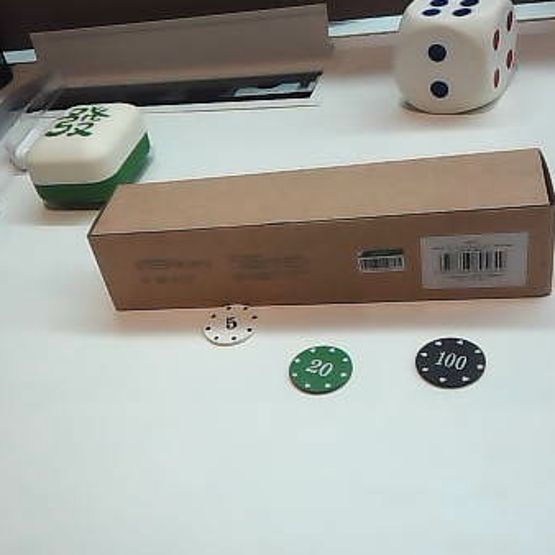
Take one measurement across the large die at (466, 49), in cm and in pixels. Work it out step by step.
Actual size ≈ 10.0 cm
Edge pixels: (396, 49), (514, 49)
Size in the image = 514 − 396 = 118 px
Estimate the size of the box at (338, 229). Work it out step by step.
Actual size ≈ 29.0 cm
Edge pixels: (89, 238), (553, 222)
Size in the image = √((553 − 89)² + (238 − 222)²) = 464 px
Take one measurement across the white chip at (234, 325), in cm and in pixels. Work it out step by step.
Actual size ≈ 3.5 cm
Edge pixels: (204, 325), (255, 325)
Size in the image = 255 − 204 = 51 px
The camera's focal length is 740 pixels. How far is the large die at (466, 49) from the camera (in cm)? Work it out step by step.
Depth = focal length × actual size / size in the image = 740 × 10.0 / 118 = 62.7 cm
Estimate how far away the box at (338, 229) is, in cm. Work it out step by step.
Depth = focal length × actual size / size in the image = 740 × 29.0 / 464 = 46.2 cm
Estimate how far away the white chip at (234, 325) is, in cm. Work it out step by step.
Depth = focal length × actual size / size in the image = 740 × 3.5 / 51 = 50.8 cm
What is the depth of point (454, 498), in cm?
37.2
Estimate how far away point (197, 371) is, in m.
0.480
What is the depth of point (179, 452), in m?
0.434
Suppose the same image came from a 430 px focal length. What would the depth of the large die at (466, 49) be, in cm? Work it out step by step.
Depth = focal length × actual size / size in the image = 430 × 10.0 / 118 = 36.4 cm
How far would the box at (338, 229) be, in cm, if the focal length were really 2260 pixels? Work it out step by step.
Depth = focal length × actual size / size in the image = 2260 × 29.0 / 464 = 141.2 cm
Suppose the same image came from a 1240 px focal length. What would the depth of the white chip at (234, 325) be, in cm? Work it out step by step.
Depth = focal length × actual size / size in the image = 1240 × 3.5 / 51 = 85.1 cm
